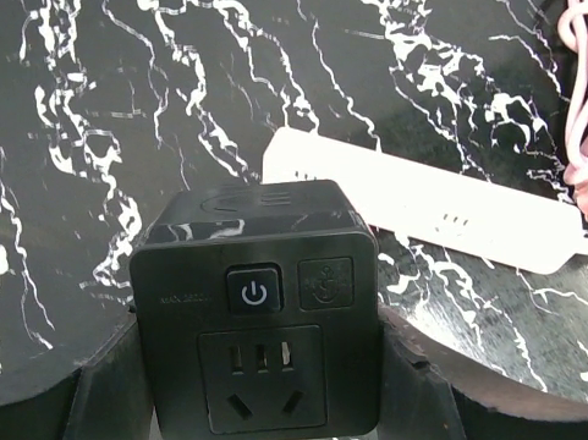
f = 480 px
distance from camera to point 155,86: 0.376 m
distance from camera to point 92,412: 0.081 m
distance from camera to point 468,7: 0.375 m
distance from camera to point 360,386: 0.120 m
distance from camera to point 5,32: 0.394 m
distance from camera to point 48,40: 0.390 m
